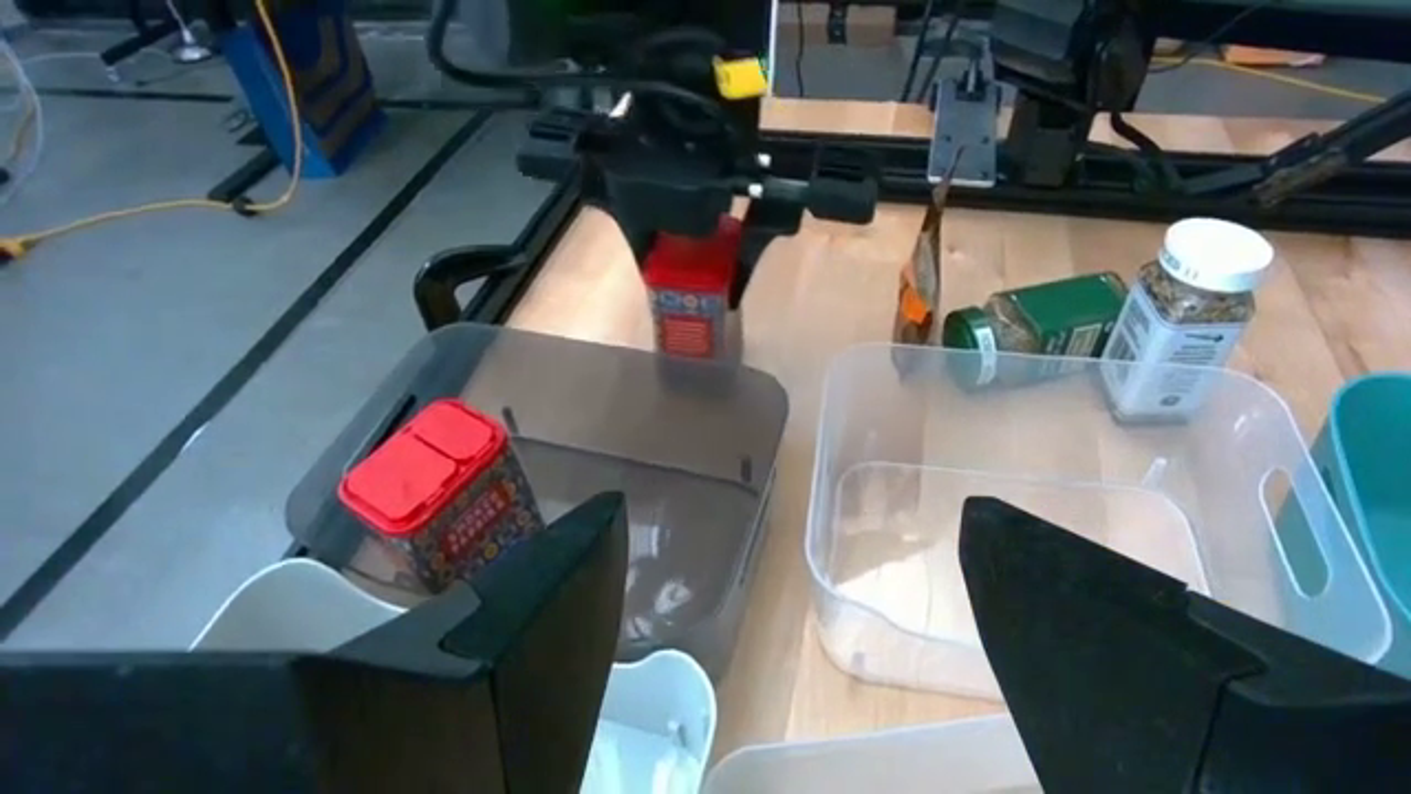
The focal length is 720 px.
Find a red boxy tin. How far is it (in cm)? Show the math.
Location: (437, 492)
Opposite edges: (393, 542), (508, 446)
Apparent span = √((508 − 393)² + (542 − 446)²) = 150 px
Real span ≈ 5.9 cm
Depth = focal length × real span / apparent span = 720 × 5.9 / 150 = 28.3 cm
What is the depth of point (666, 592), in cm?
34.9
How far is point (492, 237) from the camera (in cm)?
206.0
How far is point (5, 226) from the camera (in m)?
2.300
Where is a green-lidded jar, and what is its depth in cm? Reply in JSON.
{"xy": [1050, 318], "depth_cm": 40.2}
